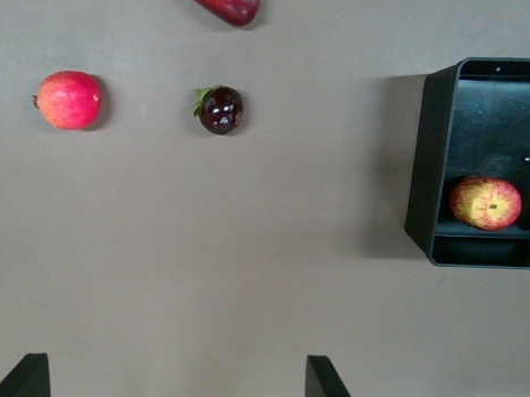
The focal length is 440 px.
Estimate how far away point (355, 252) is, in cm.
63.2
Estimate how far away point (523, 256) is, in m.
0.55
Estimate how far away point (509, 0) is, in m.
0.54
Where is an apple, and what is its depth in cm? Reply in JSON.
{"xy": [486, 204], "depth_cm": 53.8}
